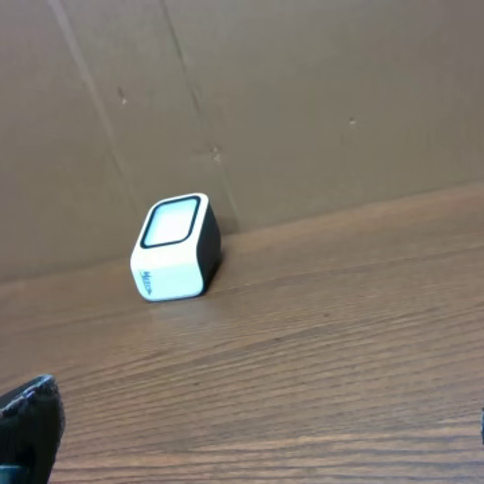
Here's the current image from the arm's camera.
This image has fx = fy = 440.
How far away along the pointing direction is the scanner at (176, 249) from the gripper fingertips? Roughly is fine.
About 0.39 m.
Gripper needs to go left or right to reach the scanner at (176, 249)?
Left.
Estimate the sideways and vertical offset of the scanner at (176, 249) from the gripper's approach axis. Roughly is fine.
Left by 0.11 m / down by 0.15 m.
